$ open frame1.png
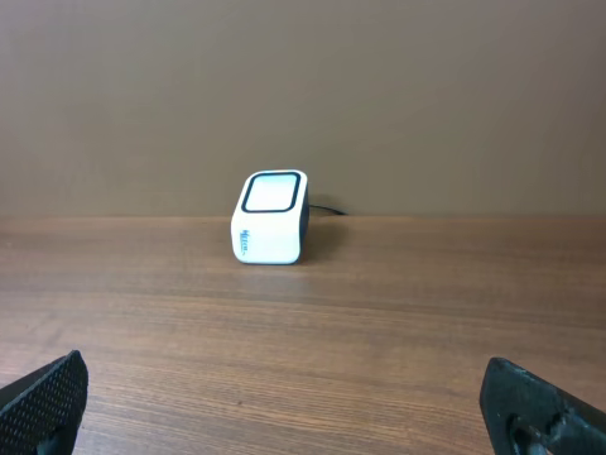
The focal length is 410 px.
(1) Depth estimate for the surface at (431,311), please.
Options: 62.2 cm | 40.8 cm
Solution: 40.8 cm
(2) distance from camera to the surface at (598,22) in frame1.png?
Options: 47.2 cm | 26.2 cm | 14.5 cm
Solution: 47.2 cm
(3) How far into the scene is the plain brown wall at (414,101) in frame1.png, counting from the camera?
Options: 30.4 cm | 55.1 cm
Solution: 55.1 cm
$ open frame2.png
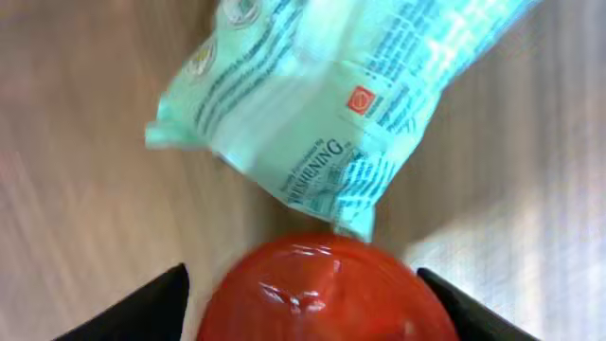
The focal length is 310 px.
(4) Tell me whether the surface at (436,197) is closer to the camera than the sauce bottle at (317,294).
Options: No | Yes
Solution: No
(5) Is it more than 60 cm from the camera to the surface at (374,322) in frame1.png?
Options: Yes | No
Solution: No
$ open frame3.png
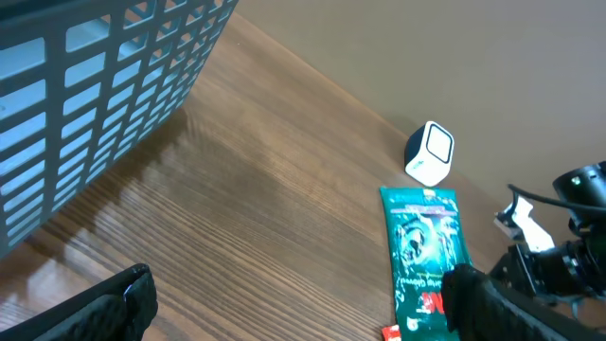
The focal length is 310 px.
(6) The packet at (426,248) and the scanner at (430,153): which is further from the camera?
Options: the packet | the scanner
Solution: the scanner
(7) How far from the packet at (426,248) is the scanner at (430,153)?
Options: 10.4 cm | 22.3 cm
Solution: 22.3 cm
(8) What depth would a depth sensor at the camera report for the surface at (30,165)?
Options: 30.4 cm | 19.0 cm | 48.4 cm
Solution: 19.0 cm
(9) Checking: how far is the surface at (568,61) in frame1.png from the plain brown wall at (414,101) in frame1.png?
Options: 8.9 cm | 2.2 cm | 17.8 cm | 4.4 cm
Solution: 17.8 cm
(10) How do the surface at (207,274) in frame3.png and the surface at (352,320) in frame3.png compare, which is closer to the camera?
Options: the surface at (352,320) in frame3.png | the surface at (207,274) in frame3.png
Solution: the surface at (207,274) in frame3.png
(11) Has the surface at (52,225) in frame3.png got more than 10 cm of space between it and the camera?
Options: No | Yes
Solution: Yes
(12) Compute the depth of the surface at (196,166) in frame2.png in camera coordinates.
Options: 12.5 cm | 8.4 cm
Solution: 12.5 cm
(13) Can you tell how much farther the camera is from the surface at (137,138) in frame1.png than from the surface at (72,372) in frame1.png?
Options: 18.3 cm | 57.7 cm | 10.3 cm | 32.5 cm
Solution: 57.7 cm
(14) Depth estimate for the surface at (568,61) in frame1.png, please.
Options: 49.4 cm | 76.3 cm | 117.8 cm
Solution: 49.4 cm
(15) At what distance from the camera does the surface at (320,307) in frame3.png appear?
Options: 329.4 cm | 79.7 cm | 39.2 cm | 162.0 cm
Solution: 39.2 cm
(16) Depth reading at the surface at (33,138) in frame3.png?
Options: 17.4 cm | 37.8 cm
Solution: 17.4 cm
